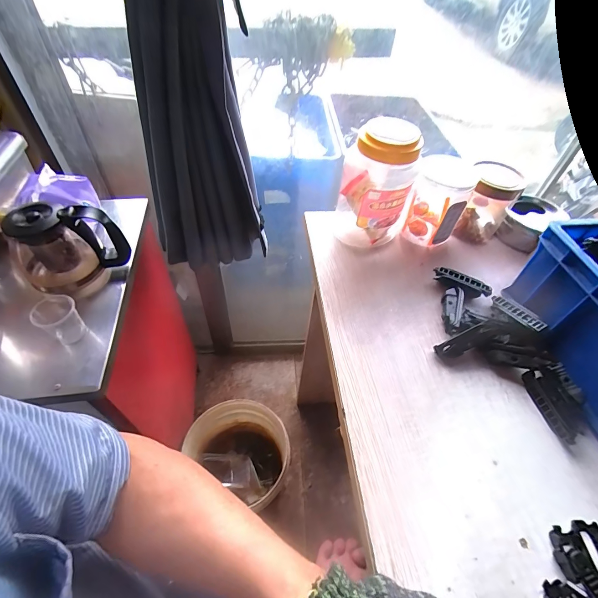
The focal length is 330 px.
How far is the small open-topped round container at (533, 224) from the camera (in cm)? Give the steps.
Edges: (506, 245), (551, 202)
Actual size: about 10.5 cm
Size in the image = sqrt((551 - 506)^2 + (245 - 202)^2) = 62 px
Depth = focal length * actual size / size in the image = 330 * 10.5 / 62 = 55.9 cm
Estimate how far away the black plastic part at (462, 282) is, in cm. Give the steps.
Edges: (433, 270), (492, 295)
Actual size: about 9.2 cm
Size in the image = sqrt((492 - 433)^2 + (295 - 270)^2) = 64 px
Depth = focal length * actual size / size in the image = 330 * 9.2 / 64 = 47.4 cm
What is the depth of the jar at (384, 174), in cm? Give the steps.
Edges: (390, 116), (364, 249)
Actual size: about 20.1 cm
Size in the image = sqrt((390 - 364)^2 + (249 - 116)^2) = 136 px
Depth = focal length * actual size / size in the image = 330 * 20.1 / 136 = 48.8 cm
